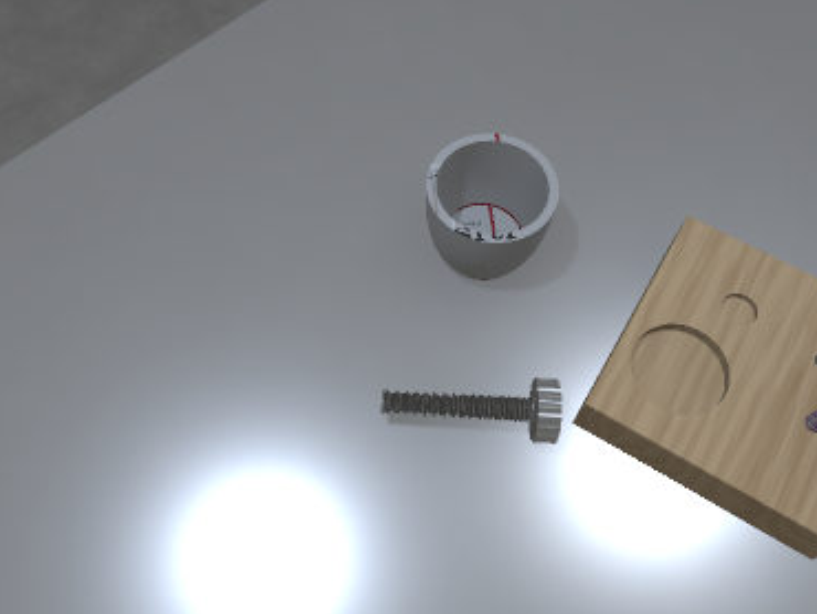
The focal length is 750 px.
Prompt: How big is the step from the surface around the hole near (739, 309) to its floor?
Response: 0.4 centimetres

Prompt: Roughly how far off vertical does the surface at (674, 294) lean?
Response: 90°

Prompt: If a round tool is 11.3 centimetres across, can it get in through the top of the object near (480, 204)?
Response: No

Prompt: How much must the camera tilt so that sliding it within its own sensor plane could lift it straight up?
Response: 63°

